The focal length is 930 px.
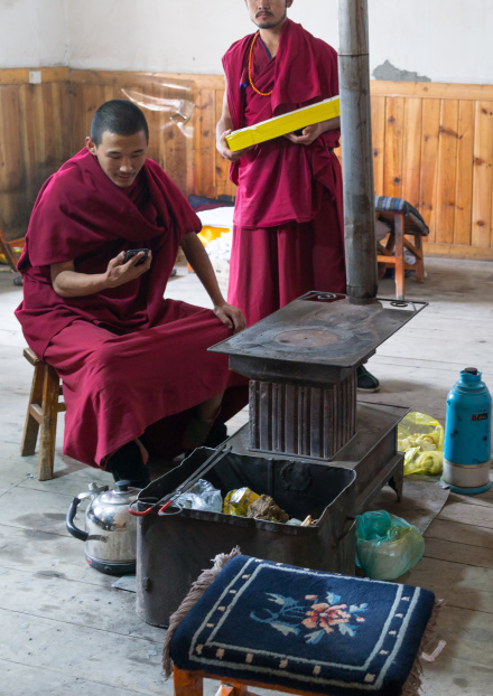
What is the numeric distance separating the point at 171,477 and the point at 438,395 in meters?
1.74

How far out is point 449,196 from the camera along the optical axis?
6.29 meters

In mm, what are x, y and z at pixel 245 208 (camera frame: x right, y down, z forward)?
(-2, -566, 3781)

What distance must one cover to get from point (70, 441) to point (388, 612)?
1.43 m

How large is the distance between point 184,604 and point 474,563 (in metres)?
1.18

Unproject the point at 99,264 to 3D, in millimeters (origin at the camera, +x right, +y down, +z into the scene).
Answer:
(-482, -273, 3054)

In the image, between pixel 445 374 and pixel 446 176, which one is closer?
pixel 445 374

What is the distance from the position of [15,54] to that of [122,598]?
5.34 m

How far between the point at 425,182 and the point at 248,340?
4.13 m

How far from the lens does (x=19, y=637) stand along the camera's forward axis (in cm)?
228

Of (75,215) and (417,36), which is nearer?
(75,215)

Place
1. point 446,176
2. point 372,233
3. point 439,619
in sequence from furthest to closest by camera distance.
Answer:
1. point 446,176
2. point 372,233
3. point 439,619

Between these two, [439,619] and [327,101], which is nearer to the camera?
[439,619]

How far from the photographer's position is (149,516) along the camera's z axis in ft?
7.30

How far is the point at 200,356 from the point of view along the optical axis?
9.73 ft

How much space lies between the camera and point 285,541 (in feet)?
7.01

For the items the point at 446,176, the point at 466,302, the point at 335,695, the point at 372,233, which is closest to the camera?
the point at 335,695

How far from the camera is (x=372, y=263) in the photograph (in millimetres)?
2862

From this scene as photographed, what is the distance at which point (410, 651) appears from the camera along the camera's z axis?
1442 mm

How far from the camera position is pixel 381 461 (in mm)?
2848

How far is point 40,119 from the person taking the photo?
282 inches

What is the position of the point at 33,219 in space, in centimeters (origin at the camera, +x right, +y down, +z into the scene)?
(-68, -41, 298)

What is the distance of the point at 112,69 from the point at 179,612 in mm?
6138
